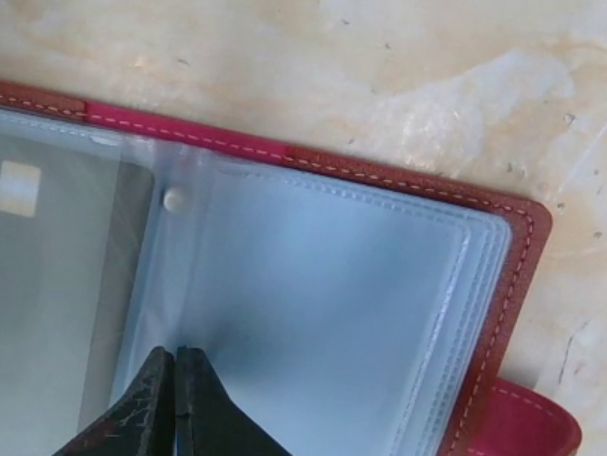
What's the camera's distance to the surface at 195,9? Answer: Approx. 5.3 in.
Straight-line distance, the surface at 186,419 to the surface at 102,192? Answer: Approx. 2.4 in.
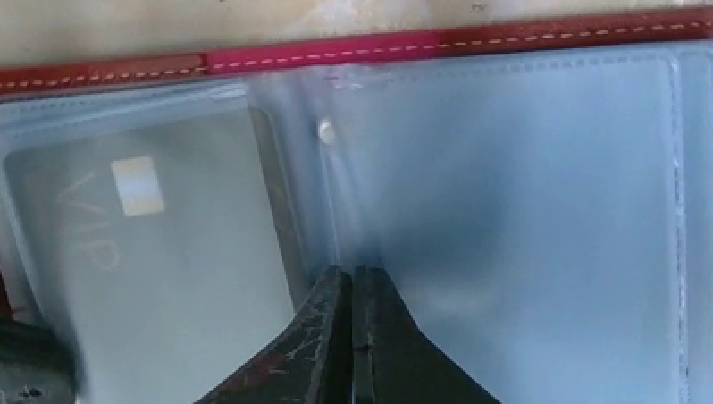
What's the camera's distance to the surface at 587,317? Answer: Approx. 5.6 in.
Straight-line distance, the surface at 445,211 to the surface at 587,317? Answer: Approx. 1.3 in.
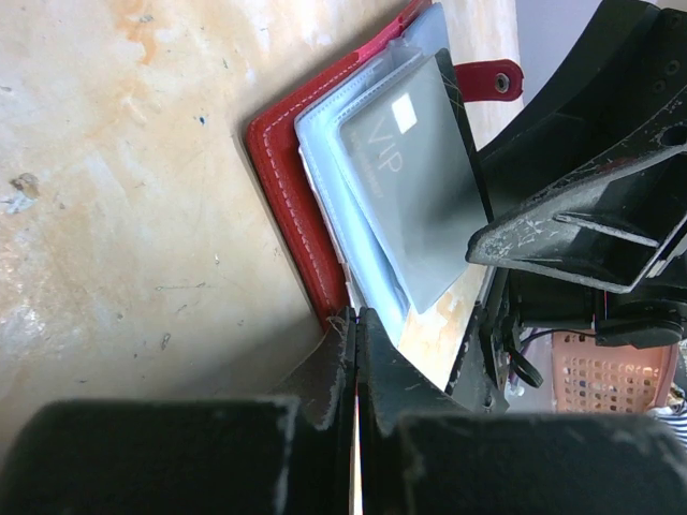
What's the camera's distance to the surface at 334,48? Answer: Approx. 6.1 in.
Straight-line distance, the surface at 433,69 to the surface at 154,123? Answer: Approx. 3.8 in.
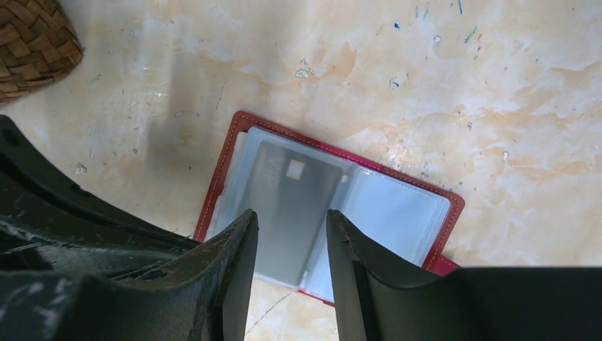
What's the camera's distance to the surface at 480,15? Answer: Approx. 7.1 in.
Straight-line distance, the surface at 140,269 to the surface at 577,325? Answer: Approx. 6.2 in.
